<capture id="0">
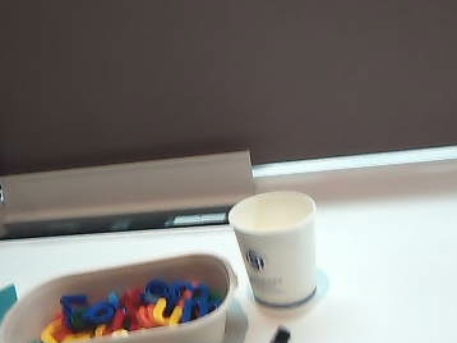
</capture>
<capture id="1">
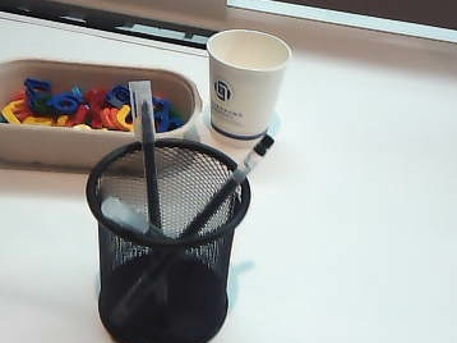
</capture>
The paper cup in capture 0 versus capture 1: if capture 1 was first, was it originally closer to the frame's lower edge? no
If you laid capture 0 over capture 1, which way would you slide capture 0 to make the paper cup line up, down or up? up
